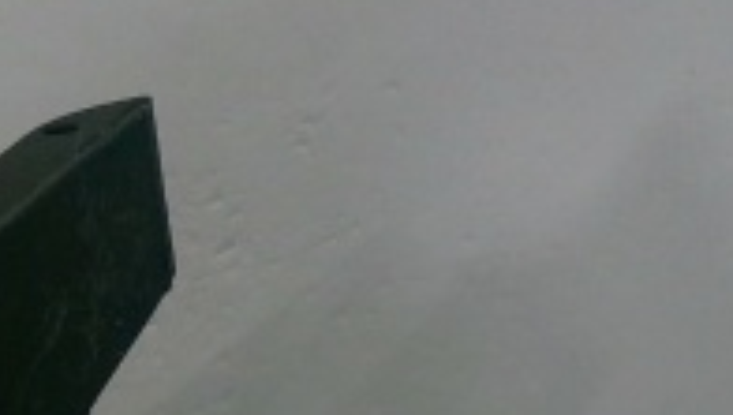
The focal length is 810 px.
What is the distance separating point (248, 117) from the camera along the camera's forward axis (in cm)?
15.0

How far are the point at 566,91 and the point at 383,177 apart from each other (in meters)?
0.038

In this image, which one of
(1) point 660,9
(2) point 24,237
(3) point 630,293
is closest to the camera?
(2) point 24,237

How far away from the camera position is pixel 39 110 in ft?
0.502

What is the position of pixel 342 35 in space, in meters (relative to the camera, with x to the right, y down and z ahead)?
(-0.004, -0.033, 0.156)

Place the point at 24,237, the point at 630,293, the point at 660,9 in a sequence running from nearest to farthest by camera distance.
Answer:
the point at 24,237
the point at 630,293
the point at 660,9

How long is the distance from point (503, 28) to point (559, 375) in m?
0.067

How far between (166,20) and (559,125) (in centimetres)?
7.7

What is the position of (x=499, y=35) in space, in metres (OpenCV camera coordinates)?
(0.026, -0.033, 0.154)

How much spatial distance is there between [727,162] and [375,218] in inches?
2.56

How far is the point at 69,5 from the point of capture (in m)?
0.162

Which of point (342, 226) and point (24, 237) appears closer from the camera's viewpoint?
point (24, 237)

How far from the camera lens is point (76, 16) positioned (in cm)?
16.0

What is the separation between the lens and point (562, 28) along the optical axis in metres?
0.154

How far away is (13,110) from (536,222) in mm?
96

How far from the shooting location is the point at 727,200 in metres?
0.139

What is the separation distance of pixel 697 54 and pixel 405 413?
87mm

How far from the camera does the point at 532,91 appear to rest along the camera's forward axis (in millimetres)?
149

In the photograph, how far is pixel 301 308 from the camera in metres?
0.137

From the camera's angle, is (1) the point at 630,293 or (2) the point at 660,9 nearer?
(1) the point at 630,293

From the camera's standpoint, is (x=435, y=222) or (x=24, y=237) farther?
(x=435, y=222)

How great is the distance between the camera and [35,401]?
8.0 cm

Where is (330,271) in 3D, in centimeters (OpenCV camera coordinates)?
(-0.5, 1.0, 13.9)
